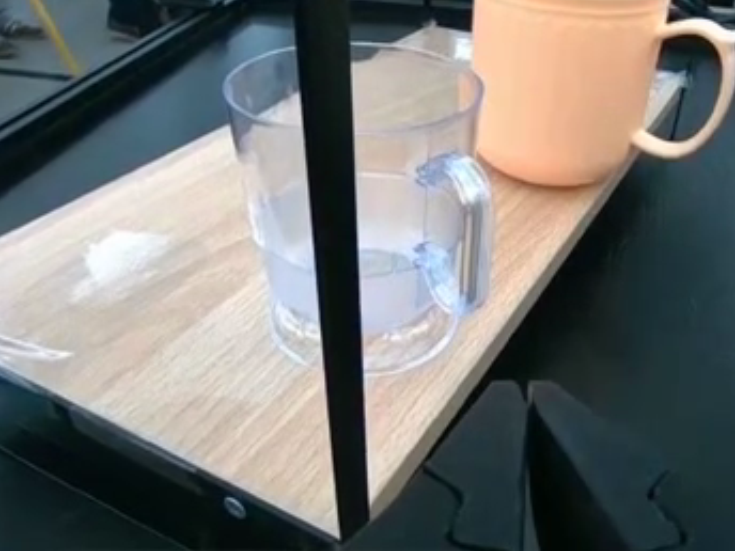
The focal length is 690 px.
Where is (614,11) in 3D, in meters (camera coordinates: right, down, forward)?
(0.095, -0.102, 0.259)

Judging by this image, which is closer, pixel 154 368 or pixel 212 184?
pixel 154 368

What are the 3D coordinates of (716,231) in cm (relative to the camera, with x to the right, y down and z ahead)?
(19.5, -2.5, 36.6)

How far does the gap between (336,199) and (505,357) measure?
0.636 feet

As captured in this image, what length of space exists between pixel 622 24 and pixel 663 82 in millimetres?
197

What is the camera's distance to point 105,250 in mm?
284

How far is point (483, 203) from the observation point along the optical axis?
16.7cm

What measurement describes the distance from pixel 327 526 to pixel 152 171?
22.0 cm

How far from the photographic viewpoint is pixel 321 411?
8.12 inches

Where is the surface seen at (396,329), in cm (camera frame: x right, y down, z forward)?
(1.0, 1.8, 22.8)

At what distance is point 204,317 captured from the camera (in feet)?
0.811

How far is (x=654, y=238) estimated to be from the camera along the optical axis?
36.3 cm

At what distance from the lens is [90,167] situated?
44.4cm

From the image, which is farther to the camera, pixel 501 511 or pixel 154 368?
pixel 154 368

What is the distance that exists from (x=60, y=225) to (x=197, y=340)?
103mm

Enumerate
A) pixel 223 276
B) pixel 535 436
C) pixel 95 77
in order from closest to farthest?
pixel 535 436 → pixel 223 276 → pixel 95 77

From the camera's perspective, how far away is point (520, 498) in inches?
2.65

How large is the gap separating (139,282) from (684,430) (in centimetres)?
21.1

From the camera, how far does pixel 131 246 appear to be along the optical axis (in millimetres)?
285

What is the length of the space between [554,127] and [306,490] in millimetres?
189

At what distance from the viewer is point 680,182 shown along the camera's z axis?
41.3 centimetres

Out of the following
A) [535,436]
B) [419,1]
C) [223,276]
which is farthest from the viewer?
[419,1]

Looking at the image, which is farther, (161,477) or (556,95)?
(556,95)
